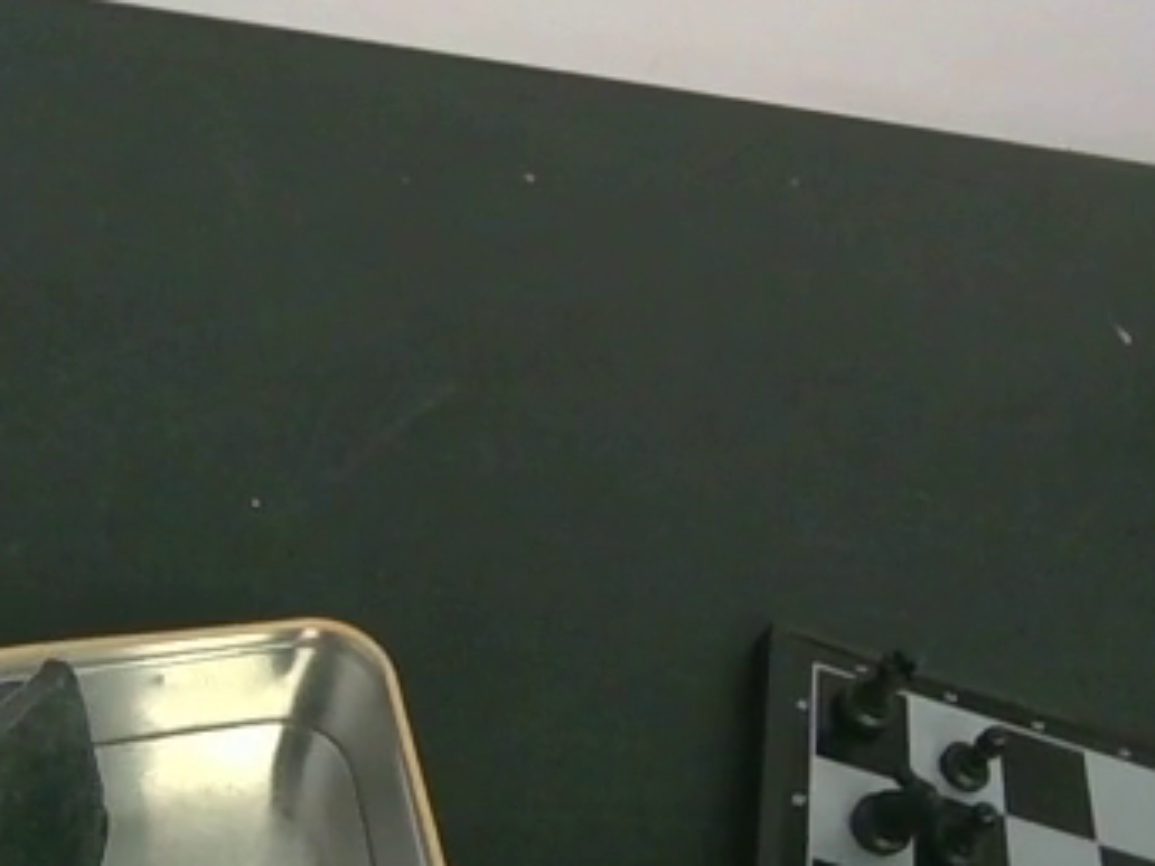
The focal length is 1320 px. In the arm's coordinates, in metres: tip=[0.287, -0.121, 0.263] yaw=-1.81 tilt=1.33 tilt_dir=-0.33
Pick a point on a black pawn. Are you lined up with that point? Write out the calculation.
Black pawn: at (968, 760)
Spot straight below the gripper: below the picture
Error right in the picture ≈ 0.185 m
Error up in the picture ≈ 0.162 m
Picture right, in the arm's axes = (cos(yaw), sin(yaw)) = (cos(-1.81), sin(-1.81)) = (-0.237, -0.972)
Picture up, in the arm's axes = (-sin(yaw), cos(yaw)) = (0.972, -0.237)
Move = error right × picture right + error up × picture up = 0.185 × (-0.237, -0.972) + 0.162 × (0.972, -0.237) = (0.114, -0.218) m
Target = tip + move = (0.287, -0.121) + (0.114, -0.218) = (0.401, -0.339) m
Length of the move = √(0.114² + (-0.218)²) = 0.246 m
Lined up (within 0.02 m)? 0.246 ≥ 0.02, so no
